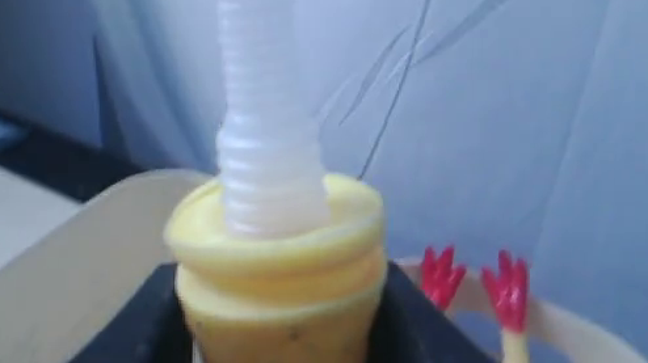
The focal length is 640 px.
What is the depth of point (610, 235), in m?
0.555
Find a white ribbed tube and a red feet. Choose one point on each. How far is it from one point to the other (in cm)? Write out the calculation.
White ribbed tube: pixel (268, 140), depth ≈ 8.9 cm
Red feet: pixel (506, 288), depth ≈ 39.8 cm
Gap in the image plane ≈ 17.0 cm
Depth gap = 39.8 - 8.9 = 30.9 cm
Distance = sqrt(gap in the image plane^2 + depth gap^2) = sqrt(17.0^2 + 30.9^2) = 35.3 cm
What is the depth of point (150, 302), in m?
0.099
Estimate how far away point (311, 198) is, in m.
0.093
